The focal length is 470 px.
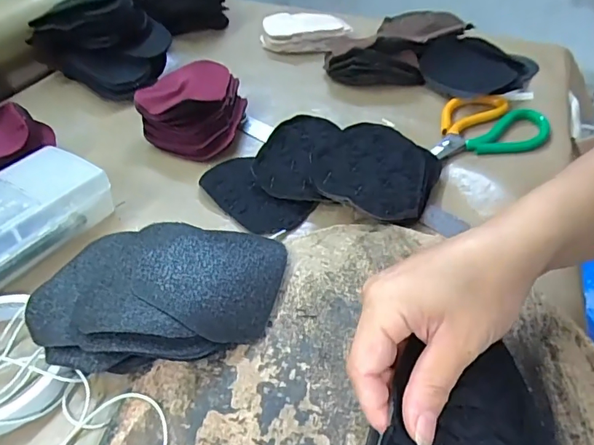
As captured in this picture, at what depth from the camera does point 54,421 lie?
10.51 inches

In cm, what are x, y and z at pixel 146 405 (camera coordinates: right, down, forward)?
(-8.3, 10.2, 26.1)

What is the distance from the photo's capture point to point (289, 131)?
0.44 m

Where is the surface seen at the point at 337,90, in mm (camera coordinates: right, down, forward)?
(47, -154, 546)

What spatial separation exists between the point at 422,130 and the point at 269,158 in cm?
17.5

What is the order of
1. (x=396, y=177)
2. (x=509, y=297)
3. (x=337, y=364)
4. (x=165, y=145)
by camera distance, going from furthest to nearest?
(x=165, y=145) > (x=396, y=177) > (x=337, y=364) > (x=509, y=297)

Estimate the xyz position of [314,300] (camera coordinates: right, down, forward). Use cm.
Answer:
(1.2, 5.3, 31.7)

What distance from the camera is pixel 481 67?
1.798ft

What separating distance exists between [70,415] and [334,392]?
151mm

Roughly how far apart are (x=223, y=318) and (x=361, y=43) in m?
0.44

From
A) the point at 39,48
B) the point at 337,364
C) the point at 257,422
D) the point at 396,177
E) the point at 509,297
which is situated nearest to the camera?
the point at 509,297

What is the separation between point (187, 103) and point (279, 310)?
228 millimetres

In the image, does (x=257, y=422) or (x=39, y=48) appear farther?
(x=39, y=48)

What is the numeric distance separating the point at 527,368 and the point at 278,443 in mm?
155

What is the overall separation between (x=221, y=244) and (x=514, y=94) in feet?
1.30

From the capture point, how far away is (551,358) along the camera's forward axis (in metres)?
0.29

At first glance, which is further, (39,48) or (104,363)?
(39,48)

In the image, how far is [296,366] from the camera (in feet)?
0.93

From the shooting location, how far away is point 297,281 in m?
0.33

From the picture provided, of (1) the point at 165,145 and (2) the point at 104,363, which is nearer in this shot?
(2) the point at 104,363

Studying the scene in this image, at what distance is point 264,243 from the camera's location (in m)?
0.34

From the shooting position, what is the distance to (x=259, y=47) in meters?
0.60

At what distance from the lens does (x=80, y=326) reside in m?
0.27
